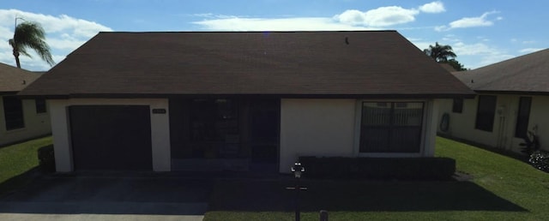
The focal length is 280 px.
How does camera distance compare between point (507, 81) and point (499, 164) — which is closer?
point (499, 164)

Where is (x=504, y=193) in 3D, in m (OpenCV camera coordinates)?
(6.22, 2.24, 7.56)

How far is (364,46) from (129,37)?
10562 millimetres

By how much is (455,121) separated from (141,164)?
53.8 ft

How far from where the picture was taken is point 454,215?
616 centimetres

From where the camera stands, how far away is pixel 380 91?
863 centimetres

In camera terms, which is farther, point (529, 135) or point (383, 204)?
point (529, 135)

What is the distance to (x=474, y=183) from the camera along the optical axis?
8.25 metres

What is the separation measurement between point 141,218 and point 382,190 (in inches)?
238

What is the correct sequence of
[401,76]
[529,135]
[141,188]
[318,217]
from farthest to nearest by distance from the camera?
[529,135], [401,76], [141,188], [318,217]

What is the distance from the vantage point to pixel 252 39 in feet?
41.8

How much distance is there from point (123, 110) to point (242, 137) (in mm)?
3936

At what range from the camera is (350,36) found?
12.9m

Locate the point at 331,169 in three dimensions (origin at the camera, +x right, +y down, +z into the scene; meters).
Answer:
(1.72, 1.77, 8.45)

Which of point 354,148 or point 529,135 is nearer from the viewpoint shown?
point 354,148

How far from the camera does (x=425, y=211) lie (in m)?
6.38

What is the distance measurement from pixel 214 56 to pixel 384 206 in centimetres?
799

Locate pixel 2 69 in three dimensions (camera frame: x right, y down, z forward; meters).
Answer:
(-15.60, -2.33, 16.03)

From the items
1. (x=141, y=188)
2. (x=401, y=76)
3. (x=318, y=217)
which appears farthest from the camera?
(x=401, y=76)

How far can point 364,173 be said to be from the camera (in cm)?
851

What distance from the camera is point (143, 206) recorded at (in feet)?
22.1

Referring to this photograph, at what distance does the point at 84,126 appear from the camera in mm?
9055

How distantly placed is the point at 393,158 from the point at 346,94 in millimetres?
2480
